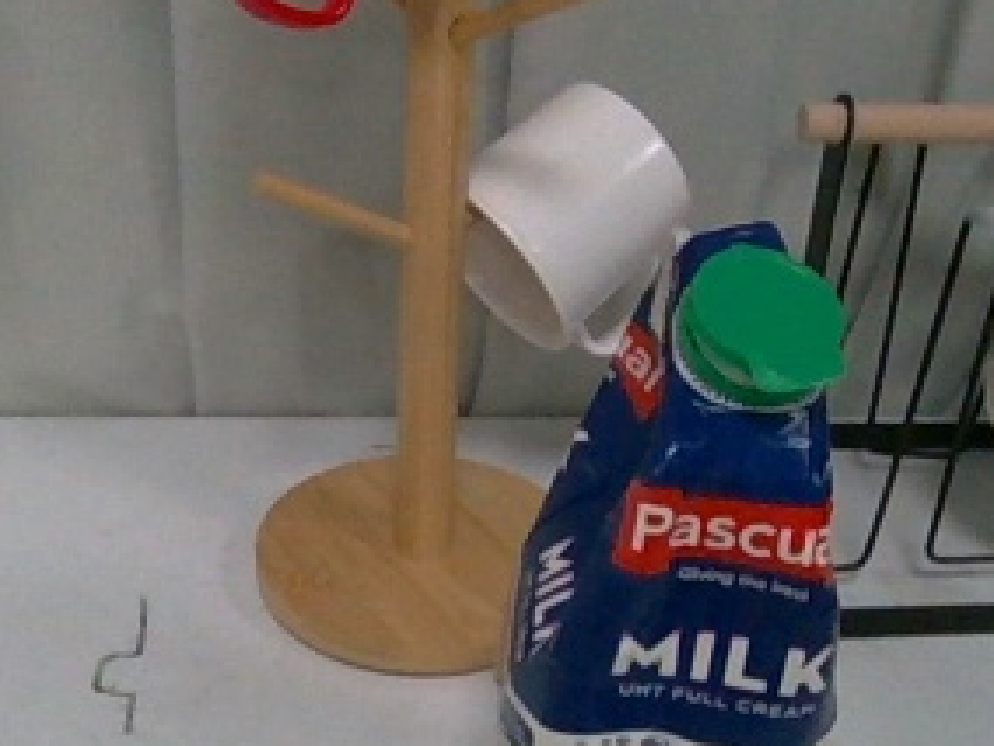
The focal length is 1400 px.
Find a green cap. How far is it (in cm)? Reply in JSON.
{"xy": [761, 316], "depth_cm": 26.5}
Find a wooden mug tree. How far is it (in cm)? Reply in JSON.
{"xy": [390, 558], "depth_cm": 52.3}
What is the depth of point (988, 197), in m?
0.545
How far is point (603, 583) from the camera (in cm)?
28.7
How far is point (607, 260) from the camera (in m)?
0.473
